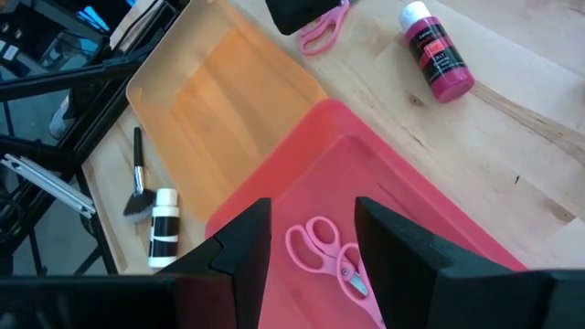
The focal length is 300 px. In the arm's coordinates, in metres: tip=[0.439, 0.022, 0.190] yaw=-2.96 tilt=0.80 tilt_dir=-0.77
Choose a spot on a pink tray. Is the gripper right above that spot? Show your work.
Pink tray: pixel (334, 164)
Going straight down, the gripper lands at: (413, 230)
Offset right in the picture ≈ -0.071 m
Offset up in the picture ≈ 0.070 m
Picture right, in the arm's axes = (cos(yaw), sin(yaw)) = (cos(-2.96), sin(-2.96)) = (-0.984, -0.181)
Picture up, in the arm's axes = (-sin(yaw), cos(yaw)) = (0.181, -0.984)
Move = offset right × picture right + offset up × picture up = -0.071 × (-0.984, -0.181) + 0.070 × (0.181, -0.984) = (0.083, -0.056) m
New position = tip + move = (0.439, 0.022) + (0.083, -0.056) = (0.522, -0.034) m
Distance to move = √(0.083² + (-0.056)²) = 0.100 m
Lined up (within 0.02 m)? 0.100 ≥ 0.02, so no
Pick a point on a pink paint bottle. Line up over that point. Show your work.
Pink paint bottle: pixel (441, 64)
Going straight down, the gripper lands at: (413, 230)
Offset right in the picture ≈ 0.044 m
Offset up in the picture ≈ 0.139 m
Picture right, in the arm's axes = (cos(yaw), sin(yaw)) = (cos(-2.96), sin(-2.96)) = (-0.984, -0.181)
Picture up, in the arm's axes = (-sin(yaw), cos(yaw)) = (0.181, -0.984)
Move = offset right × picture right + offset up × picture up = 0.044 × (-0.984, -0.181) + 0.139 × (0.181, -0.984) = (-0.018, -0.145) m
New position = tip + move = (0.439, 0.022) + (-0.018, -0.145) = (0.421, -0.123) m
Distance to move = √((-0.018)² + (-0.145)²) = 0.146 m
Lined up before the move (within 0.02 m)? 0.146 ≥ 0.02, so no
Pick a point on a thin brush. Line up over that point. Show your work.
Thin brush: pixel (141, 201)
Going straight down, the gripper lands at: (413, 230)
Offset right in the picture ≈ -0.362 m
Offset up in the picture ≈ 0.048 m
Picture right, in the arm's axes = (cos(yaw), sin(yaw)) = (cos(-2.96), sin(-2.96)) = (-0.984, -0.181)
Picture up, in the arm's axes = (-sin(yaw), cos(yaw)) = (0.181, -0.984)
Move = offset right × picture right + offset up × picture up = -0.362 × (-0.984, -0.181) + 0.048 × (0.181, -0.984) = (0.365, 0.018) m
New position = tip + move = (0.439, 0.022) + (0.365, 0.018) = (0.804, 0.040) m
Distance to move = √(0.365² + 0.018²) = 0.365 m
Lined up before the move (within 0.02 m)? 0.365 ≥ 0.02, so no
